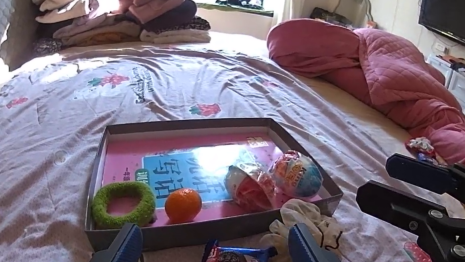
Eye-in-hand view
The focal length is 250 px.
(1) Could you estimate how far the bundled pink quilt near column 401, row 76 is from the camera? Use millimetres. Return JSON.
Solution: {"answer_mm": 594}
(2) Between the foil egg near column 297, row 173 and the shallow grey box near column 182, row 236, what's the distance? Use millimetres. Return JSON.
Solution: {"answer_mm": 153}
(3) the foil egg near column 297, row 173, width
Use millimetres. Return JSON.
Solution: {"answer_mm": 67}
